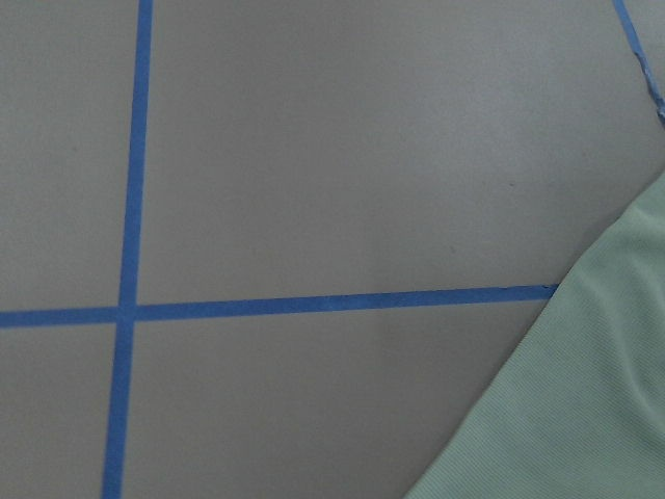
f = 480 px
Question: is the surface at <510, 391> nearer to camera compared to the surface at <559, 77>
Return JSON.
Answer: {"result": true}

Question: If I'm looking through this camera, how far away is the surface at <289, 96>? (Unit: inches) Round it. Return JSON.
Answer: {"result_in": 14}

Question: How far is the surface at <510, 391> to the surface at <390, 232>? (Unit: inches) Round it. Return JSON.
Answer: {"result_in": 5}

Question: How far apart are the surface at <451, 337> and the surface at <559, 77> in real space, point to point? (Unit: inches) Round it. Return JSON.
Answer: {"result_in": 9}

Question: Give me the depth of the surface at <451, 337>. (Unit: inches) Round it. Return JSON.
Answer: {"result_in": 12}

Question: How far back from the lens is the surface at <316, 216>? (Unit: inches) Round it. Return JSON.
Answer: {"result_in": 13}

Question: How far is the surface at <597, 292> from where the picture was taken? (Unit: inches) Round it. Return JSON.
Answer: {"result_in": 13}

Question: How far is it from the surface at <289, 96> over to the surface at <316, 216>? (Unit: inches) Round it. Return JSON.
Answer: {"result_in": 4}

